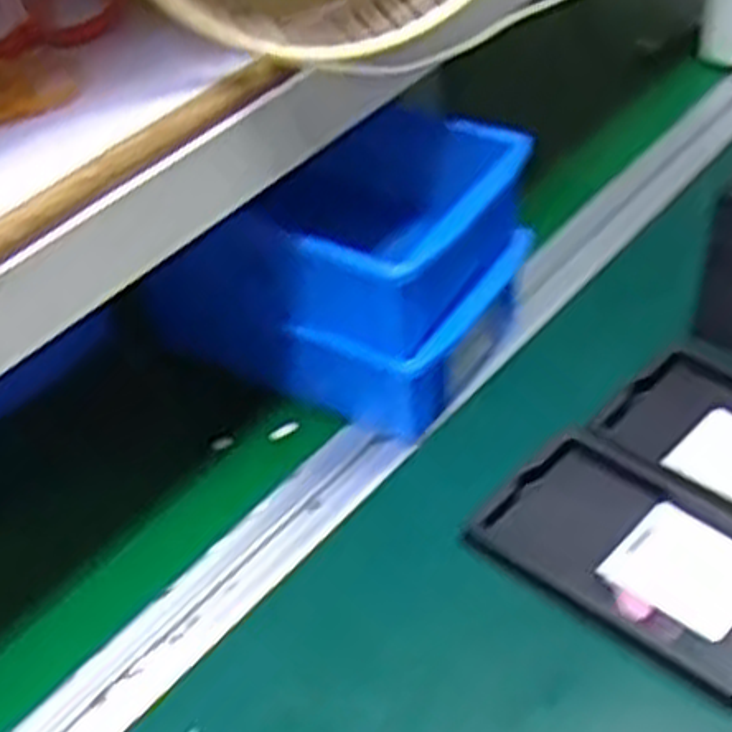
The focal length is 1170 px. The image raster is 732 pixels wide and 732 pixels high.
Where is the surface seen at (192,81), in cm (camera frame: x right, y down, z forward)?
(-6.9, -11.3, 49.1)

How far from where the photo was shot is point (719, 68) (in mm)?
901

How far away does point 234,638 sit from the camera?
1.879 ft

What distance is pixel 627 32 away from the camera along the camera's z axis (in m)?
0.943

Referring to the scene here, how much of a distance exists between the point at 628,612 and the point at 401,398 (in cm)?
16.3

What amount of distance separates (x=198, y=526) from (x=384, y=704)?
0.647ft

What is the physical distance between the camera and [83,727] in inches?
21.20

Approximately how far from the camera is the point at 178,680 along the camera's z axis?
55.6 cm

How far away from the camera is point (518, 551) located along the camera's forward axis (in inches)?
22.39

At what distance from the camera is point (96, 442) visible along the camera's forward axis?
2.249ft

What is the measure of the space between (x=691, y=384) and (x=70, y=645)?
390mm

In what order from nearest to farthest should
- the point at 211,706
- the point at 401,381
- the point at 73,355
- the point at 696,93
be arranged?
the point at 211,706 < the point at 401,381 < the point at 73,355 < the point at 696,93

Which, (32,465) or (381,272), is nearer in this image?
(381,272)

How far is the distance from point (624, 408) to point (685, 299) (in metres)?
0.072

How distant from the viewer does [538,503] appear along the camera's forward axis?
0.594 metres

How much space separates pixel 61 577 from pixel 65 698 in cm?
15.0

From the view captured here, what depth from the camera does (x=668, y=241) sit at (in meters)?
0.639

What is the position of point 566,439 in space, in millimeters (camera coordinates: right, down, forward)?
(107, 39, 620)

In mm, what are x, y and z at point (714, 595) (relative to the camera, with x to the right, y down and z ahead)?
(170, 112, 557)

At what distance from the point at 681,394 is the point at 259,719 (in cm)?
29.4

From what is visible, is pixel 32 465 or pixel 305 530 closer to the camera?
pixel 305 530

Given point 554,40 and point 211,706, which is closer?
point 211,706

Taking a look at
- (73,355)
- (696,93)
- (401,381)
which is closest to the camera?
(401,381)
